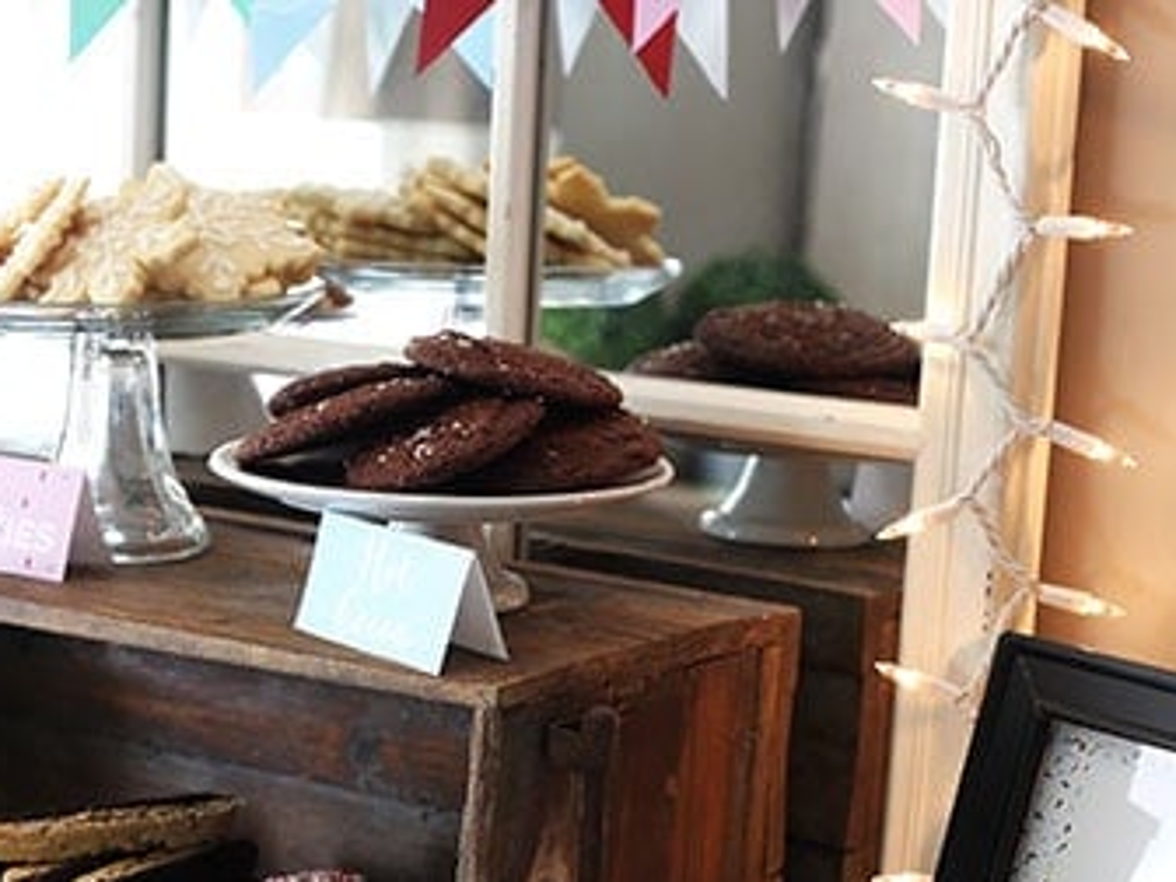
Q1. Where along the depth axis is the rustic wooden box at pixel column 327, row 761, counting from the camera?
A1. ~7.4 feet

Q2. Taking depth into account, what's the distance between the rustic wooden box at pixel column 327, row 761 and the teal label card at pixel column 397, row 593?
A2. ~1.0 feet

Q3. In this picture, how far from the camera is the teal label card at pixel column 397, row 593?
A3. ~6.4 feet

